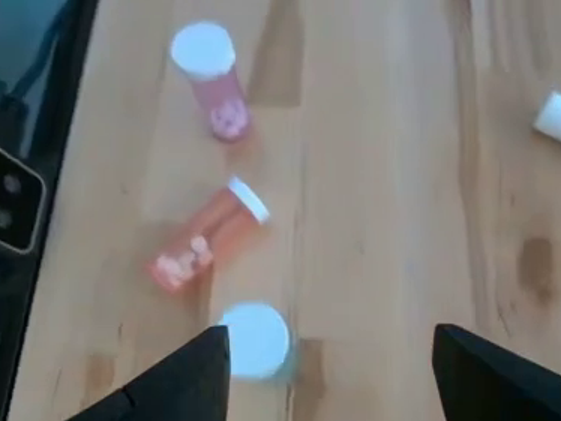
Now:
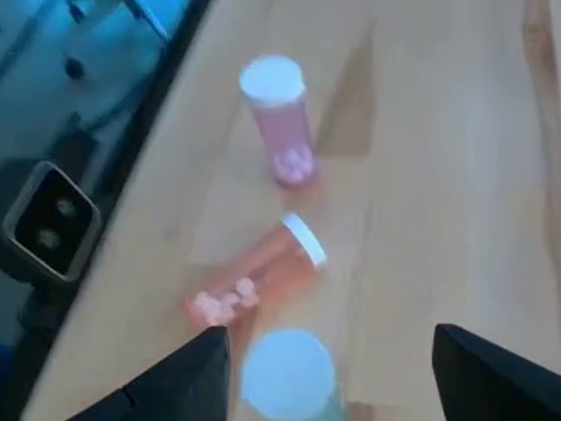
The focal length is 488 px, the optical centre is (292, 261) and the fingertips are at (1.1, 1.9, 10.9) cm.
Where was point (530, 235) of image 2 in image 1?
[445, 179]
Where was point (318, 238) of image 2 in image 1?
[260, 197]
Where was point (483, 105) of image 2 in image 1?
[404, 43]
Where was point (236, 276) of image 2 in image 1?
[190, 235]
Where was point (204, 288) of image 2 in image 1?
[163, 250]
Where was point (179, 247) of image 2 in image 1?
[130, 206]
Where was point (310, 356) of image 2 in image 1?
[272, 329]
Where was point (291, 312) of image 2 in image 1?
[243, 262]
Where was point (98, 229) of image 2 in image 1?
[47, 198]
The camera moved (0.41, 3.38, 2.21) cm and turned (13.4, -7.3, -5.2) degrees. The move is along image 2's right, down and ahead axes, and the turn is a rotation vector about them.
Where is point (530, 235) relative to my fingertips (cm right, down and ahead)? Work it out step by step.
In image 1: (445, 179)
Lens distortion: small
Without the rotation = (445, 179) rotated by (-13.4, 7.3, 5.2) degrees = (517, 310)
Parallax in y = 310 - 235 = 75 px
Pixels from centre = 310 - 261 = 49 px
Depth = (focal length × move down - pixels from centre × move ahead) / parallax = (488 × 3.38 - 49 × 2.21) / 75 = (1649.44 - 108.29) / 75 = 1541.15 / 75 = 20.5 cm
Right of the camera = (x - centre x) × depth / focal length = (530 - 292) × 20.5 / 488 = 10.0 cm
Down from the camera = (y - centre y) × depth / focal length = (235 - 261) × 20.5 / 488 = -1.1 cm
From the fingertips = (right, down, depth) - fingertips = (10.0, -1.1, 20.5) - (1.1, 1.9, 10.9) = (8.9, -3.0, 9.6) cm
Between the fingers? no
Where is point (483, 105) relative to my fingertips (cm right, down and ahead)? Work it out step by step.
In image 1: (404, 43)
Lens distortion: small
Without the rotation = (404, 43) rotated by (-13.4, 7.3, 5.2) degrees = (475, 176)
Parallax in y = 176 - 105 = 71 px
Pixels from centre = 176 - 261 = -85 px
Depth = (focal length × move down - pixels from centre × move ahead) / parallax = (488 × 3.38 - (-85) × 2.21) / 71 = (1649.44 - (-187.85)) / 71 = 1837.29 / 71 = 25.9 cm
Right of the camera = (x - centre x) × depth / focal length = (483 - 292) × 25.9 / 488 = 10.1 cm
Down from the camera = (y - centre y) × depth / focal length = (105 - 261) × 25.9 / 488 = -8.3 cm
From the fingertips = (right, down, depth) - fingertips = (10.1, -8.3, 25.9) - (1.1, 1.9, 10.9) = (9.0, -10.2, 15.0) cm
Between the fingers? no
